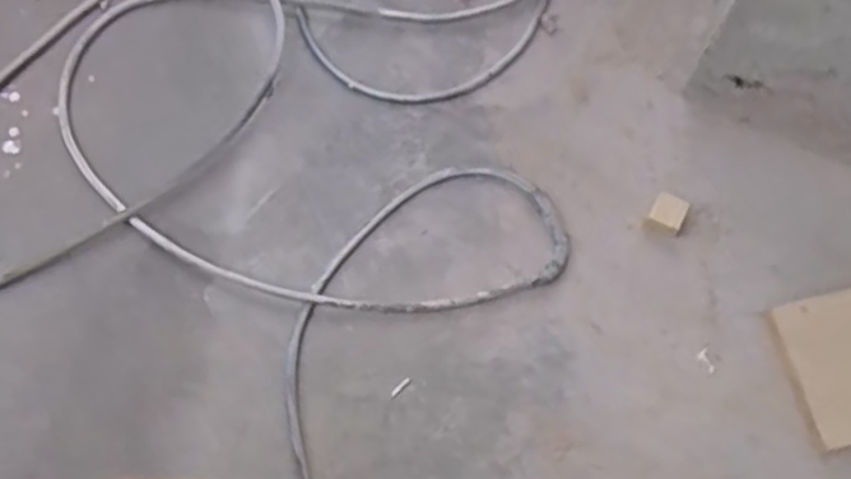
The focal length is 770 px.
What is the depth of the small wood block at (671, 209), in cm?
63.2
